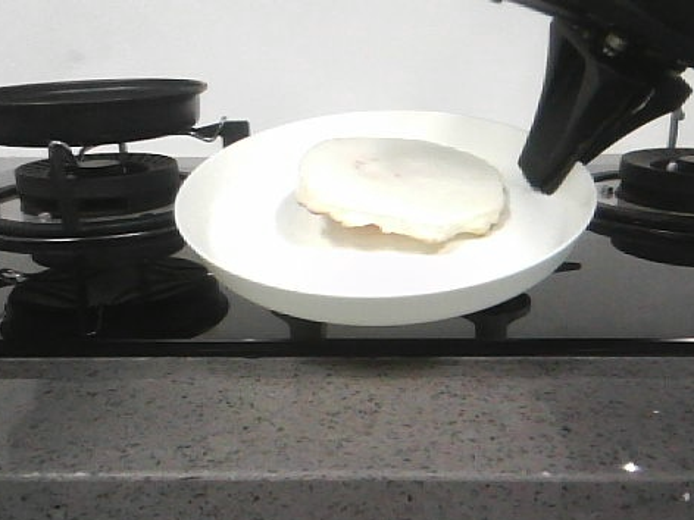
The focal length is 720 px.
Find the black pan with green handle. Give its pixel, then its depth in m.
(55, 112), 0.429 m
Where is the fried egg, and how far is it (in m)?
(430, 181), 0.536 m
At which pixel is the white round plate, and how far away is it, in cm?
(384, 218), 29.7 cm
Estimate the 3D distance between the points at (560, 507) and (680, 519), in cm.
3.9
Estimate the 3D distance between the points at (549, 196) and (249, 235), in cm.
14.2
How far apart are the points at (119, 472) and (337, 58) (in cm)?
62.3
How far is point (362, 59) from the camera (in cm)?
75.0
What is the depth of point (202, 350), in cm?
31.2
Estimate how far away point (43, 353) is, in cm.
31.4
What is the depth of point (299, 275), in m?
0.298
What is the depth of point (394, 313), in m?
0.258
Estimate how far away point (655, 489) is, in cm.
23.2
